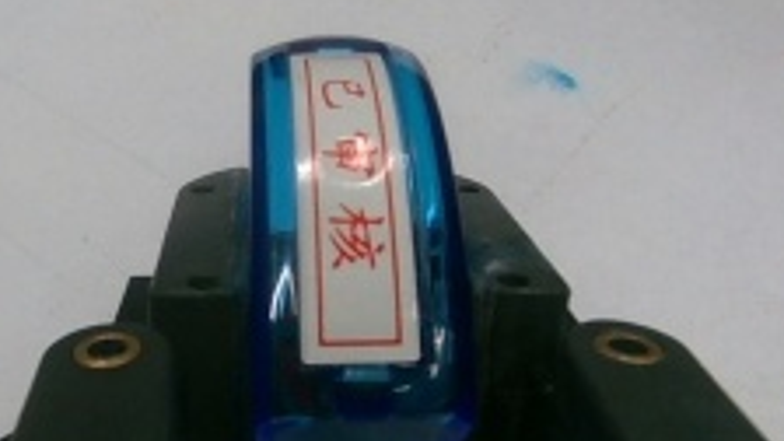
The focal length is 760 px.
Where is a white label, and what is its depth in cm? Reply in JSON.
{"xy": [358, 292], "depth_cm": 8.1}
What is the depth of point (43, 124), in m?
0.170
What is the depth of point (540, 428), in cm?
8.4
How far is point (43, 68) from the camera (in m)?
0.180
